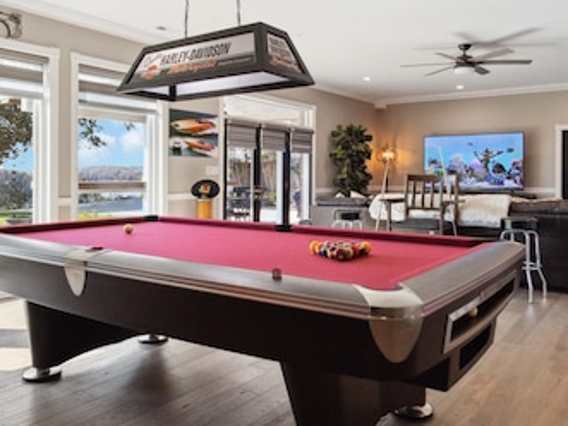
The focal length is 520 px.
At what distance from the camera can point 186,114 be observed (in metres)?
6.23

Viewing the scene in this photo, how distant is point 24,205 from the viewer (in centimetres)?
500

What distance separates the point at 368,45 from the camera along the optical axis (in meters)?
6.19

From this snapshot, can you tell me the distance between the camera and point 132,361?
3124 millimetres

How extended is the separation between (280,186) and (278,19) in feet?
11.3

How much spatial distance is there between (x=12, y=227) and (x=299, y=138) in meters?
5.95

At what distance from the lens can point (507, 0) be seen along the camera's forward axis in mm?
4575

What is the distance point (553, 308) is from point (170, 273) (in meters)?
3.82

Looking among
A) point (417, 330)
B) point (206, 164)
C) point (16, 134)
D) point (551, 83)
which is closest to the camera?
point (417, 330)

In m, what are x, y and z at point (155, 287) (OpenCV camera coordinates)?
(-0.43, 0.25, 1.75)

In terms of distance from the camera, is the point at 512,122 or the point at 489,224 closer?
the point at 489,224

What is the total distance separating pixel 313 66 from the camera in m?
7.29

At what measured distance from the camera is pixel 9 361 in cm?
312

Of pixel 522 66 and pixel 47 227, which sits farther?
pixel 522 66

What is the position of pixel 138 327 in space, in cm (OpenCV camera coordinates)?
(-51, 40, 184)

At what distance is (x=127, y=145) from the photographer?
5.85 meters

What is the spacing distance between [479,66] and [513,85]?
2671 millimetres

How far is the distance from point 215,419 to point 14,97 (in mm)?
3715

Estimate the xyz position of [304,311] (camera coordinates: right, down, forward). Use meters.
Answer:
(0.06, 0.27, 1.42)

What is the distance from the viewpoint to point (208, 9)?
488cm

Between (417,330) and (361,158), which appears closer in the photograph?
(417,330)

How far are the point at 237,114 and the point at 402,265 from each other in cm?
580

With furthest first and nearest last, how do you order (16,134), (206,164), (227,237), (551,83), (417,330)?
(551,83)
(206,164)
(16,134)
(227,237)
(417,330)
